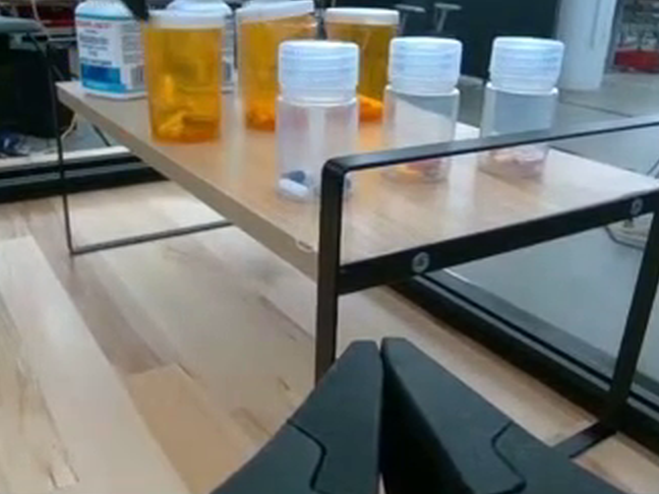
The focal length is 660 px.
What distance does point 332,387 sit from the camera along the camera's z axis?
8.5 cm

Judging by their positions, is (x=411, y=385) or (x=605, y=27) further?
(x=605, y=27)

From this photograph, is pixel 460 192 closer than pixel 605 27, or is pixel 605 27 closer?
pixel 460 192

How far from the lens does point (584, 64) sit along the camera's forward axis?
11.957 feet

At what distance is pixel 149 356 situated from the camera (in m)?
0.424

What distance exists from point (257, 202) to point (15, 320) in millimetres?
276

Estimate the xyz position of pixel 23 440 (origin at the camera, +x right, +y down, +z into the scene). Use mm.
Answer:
(-163, 103, 345)

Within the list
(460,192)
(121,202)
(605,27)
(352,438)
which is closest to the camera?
(352,438)

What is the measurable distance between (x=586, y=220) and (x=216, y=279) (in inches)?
12.38

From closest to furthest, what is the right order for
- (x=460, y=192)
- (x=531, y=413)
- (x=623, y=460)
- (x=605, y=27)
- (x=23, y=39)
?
1. (x=460, y=192)
2. (x=623, y=460)
3. (x=531, y=413)
4. (x=23, y=39)
5. (x=605, y=27)

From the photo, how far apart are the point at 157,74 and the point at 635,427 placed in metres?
0.330

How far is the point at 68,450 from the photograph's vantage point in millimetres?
340

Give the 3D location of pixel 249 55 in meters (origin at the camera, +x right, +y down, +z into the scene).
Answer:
(-0.046, -0.109, 0.378)

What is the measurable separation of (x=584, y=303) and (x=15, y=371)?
1.518 metres

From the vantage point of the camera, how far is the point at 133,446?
34.5 centimetres

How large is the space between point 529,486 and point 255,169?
0.865 ft

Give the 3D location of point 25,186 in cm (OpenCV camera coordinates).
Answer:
(-31.7, -6.3, 67.9)

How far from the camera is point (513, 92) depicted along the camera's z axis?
312 millimetres

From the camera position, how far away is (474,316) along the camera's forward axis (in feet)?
1.533

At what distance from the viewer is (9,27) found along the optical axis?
1.084 metres

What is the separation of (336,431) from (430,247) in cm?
17.0

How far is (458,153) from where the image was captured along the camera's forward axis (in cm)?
24.1
